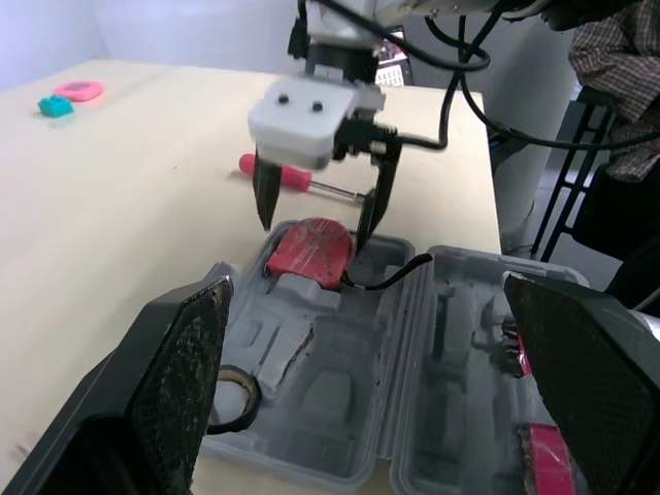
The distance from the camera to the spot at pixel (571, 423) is 7.5 centimetres.
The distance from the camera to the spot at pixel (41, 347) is 27.2 centimetres.
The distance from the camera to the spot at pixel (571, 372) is 7.5 centimetres.
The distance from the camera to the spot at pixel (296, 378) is 23.9 centimetres.
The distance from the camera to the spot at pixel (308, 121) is 19.4 centimetres.
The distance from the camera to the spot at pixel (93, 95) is 66.0 centimetres.
